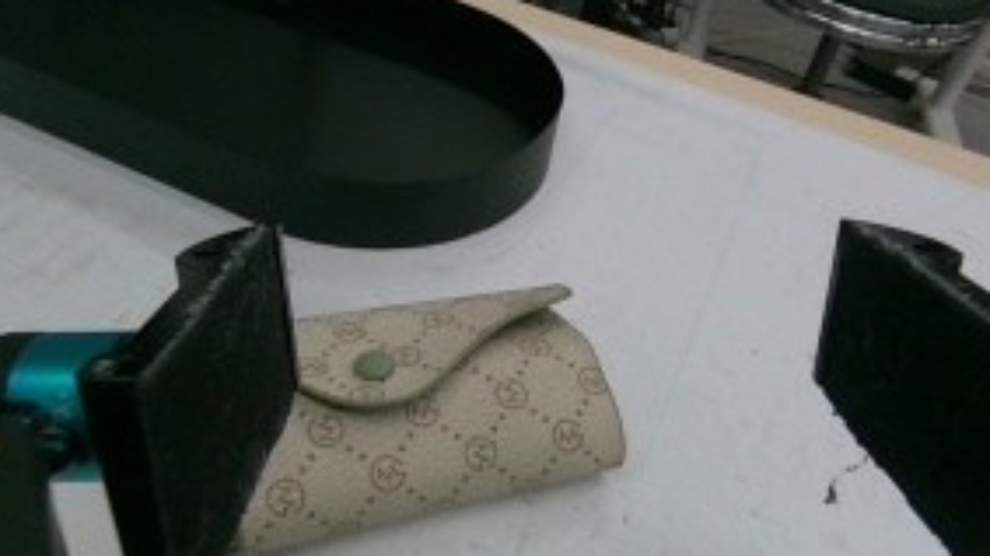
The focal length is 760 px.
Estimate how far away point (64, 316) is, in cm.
23.1
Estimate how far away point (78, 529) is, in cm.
18.5
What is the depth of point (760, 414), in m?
0.24
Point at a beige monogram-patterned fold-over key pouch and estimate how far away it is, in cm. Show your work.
Position in the image: (453, 410)
Opposite edges: (388, 309), (437, 510)
Size in the image = sqrt((437 - 388)^2 + (510 - 309)^2) = 207 px
Real size: about 5.5 cm
Depth = focal length * real size / size in the image = 760 * 5.5 / 207 = 20.2 cm
